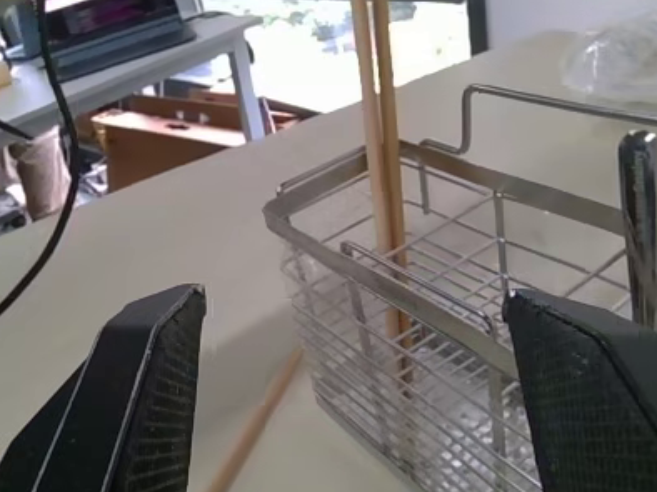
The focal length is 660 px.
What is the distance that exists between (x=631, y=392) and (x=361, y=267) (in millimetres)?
187

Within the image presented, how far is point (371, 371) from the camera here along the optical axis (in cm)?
33.0

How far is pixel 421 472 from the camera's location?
0.32 meters

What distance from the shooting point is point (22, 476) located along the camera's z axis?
0.06 m

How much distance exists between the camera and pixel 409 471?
0.32m

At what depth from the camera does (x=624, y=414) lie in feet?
0.23

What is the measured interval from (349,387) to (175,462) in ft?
0.86

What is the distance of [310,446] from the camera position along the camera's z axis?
0.35 meters

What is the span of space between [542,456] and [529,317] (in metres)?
0.02

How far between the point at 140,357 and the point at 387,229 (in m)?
0.27

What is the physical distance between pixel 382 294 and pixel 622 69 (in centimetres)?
49.8

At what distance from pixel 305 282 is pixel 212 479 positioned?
0.402 ft

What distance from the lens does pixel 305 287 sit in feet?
1.06

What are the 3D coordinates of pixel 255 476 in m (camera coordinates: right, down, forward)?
(-0.039, 0.122, 0.343)

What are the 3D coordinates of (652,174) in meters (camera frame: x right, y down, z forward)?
(0.096, -0.021, 0.207)

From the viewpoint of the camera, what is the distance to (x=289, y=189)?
0.30m

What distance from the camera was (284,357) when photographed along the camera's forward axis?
42.1 centimetres

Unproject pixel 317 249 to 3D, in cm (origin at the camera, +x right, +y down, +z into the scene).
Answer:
(-0.5, 0.2, 28.2)
